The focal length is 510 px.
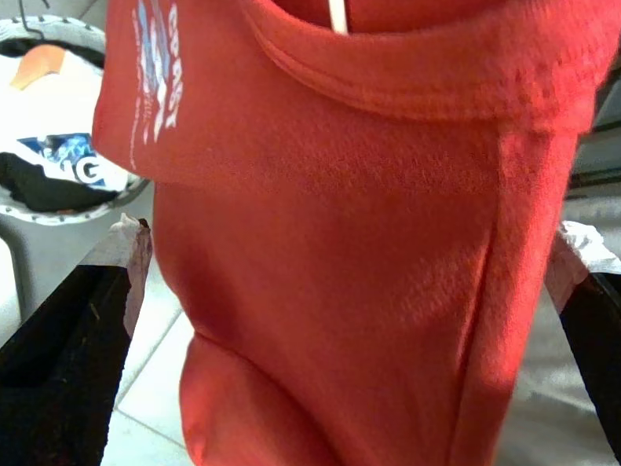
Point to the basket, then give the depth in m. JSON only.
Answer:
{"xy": [38, 205], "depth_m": 0.926}

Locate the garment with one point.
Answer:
(351, 165)

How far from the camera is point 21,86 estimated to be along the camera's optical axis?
896mm

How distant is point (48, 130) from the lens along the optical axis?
2.938 ft

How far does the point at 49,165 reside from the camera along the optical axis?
908 millimetres

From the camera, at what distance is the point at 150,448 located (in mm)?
1222

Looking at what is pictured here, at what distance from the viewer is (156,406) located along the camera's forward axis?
1241mm

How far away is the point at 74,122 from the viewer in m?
0.906

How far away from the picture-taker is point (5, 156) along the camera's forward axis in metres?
0.906

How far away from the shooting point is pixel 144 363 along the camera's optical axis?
1.241 meters

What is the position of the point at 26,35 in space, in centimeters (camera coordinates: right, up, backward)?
(-51.1, 35.4, -92.2)
